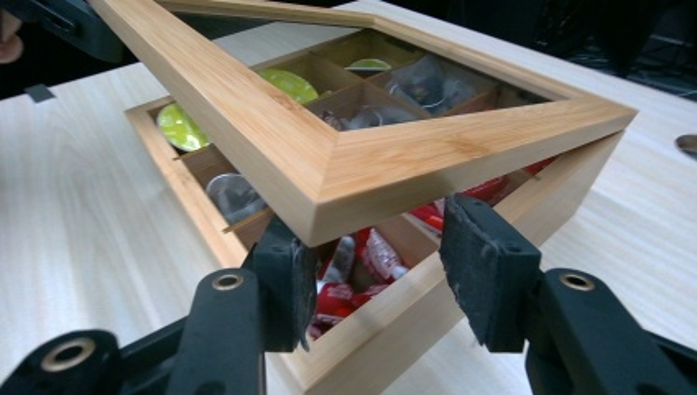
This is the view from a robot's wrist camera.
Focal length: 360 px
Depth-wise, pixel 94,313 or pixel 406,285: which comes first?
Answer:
pixel 406,285
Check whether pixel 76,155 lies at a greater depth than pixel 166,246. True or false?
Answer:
True
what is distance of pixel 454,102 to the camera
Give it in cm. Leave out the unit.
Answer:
26.2
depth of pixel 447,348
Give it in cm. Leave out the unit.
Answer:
19.6
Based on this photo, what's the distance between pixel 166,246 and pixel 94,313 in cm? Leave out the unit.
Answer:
5.8
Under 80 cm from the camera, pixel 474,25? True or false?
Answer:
False
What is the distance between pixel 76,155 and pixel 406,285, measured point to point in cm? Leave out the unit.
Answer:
34.9
